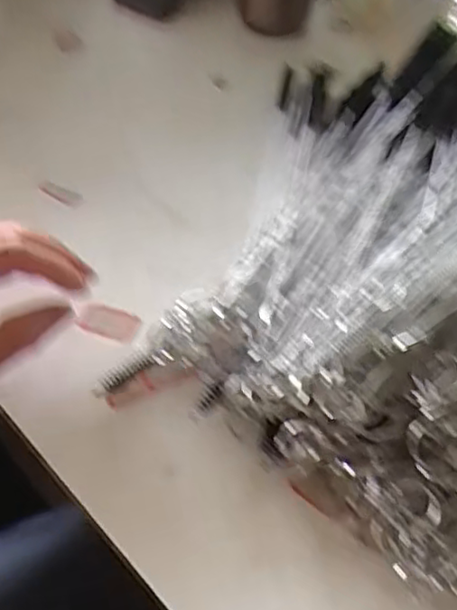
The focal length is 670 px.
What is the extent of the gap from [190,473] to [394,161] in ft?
0.782

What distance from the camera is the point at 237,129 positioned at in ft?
1.892

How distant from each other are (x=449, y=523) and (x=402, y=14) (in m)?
0.570

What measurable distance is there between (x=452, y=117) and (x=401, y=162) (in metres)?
0.048

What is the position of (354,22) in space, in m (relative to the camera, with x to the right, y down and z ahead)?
(0.127, -0.282, 0.689)

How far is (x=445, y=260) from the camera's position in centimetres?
35.6

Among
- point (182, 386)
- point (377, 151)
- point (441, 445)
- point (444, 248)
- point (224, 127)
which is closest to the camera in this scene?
point (441, 445)

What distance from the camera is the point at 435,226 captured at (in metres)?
0.372

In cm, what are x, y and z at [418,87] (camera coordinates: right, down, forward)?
(12.6, -14.2, 44.8)

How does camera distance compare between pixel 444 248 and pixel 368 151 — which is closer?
pixel 444 248

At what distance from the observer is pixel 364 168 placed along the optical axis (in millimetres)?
448

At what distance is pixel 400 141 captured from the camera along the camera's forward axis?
1.449ft

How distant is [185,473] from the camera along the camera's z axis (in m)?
0.365

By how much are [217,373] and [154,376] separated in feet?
0.148

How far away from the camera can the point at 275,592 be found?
32.4cm

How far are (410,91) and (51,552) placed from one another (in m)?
0.419

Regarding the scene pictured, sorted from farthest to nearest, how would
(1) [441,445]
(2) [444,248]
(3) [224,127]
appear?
1. (3) [224,127]
2. (2) [444,248]
3. (1) [441,445]

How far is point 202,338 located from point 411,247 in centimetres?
12.9

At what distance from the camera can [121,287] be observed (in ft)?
1.684

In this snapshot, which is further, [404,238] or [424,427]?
[404,238]

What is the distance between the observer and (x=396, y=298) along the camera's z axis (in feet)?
1.136

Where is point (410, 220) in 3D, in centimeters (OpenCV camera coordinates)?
(10.5, -4.7, 38.5)

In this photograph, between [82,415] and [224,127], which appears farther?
[224,127]
